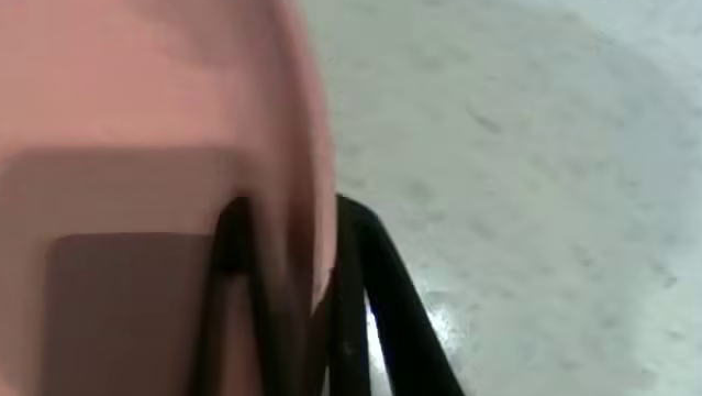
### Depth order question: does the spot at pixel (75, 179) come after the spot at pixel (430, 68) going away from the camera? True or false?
False

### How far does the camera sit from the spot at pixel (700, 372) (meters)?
Roughly 0.140 metres.

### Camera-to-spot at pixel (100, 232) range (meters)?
Roughly 0.119 metres from the viewpoint.

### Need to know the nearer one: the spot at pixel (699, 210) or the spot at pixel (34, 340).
That would be the spot at pixel (34, 340).

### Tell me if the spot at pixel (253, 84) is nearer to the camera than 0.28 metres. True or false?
True

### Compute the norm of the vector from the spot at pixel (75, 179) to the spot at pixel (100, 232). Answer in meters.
Estimated: 0.010 metres.

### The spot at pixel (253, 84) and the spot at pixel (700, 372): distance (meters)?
Roughly 0.097 metres in a straight line.

